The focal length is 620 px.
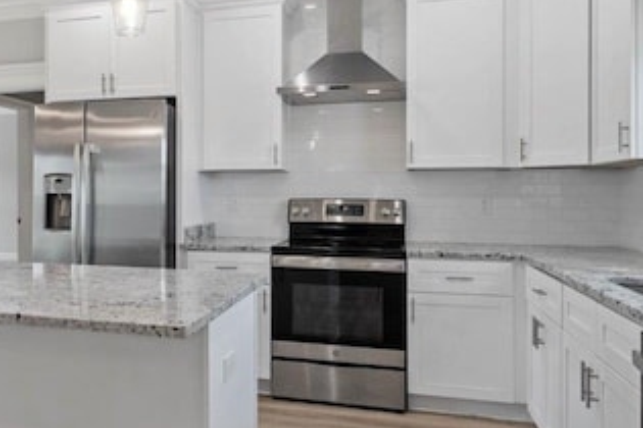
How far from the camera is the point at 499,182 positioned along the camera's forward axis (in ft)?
13.7

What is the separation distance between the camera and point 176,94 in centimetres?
383

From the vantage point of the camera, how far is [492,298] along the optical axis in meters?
3.60

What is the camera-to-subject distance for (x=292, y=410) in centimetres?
360

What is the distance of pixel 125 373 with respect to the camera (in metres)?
1.81

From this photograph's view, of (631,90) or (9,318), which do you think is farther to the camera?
(631,90)

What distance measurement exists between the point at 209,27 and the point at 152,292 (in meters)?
2.57

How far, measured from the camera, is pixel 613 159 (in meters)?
3.21

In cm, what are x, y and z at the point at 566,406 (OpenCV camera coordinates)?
(97, 79, 280)

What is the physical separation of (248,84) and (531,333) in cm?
218

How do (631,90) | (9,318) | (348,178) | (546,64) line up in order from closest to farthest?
(9,318) < (631,90) < (546,64) < (348,178)

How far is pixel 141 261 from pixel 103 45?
1.44 metres

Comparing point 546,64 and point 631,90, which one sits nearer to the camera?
point 631,90

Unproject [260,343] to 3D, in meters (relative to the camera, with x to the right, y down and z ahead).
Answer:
(-0.39, 0.78, 3.76)

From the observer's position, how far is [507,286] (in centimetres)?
359

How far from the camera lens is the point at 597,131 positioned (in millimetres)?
3381

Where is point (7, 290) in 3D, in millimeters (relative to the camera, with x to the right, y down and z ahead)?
(-1029, 252, 1893)

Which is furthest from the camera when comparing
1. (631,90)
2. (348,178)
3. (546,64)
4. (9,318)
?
(348,178)

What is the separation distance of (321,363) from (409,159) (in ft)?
4.39

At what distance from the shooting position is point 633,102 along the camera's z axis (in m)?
3.00

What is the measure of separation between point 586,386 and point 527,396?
1.07 m

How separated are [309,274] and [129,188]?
122 cm
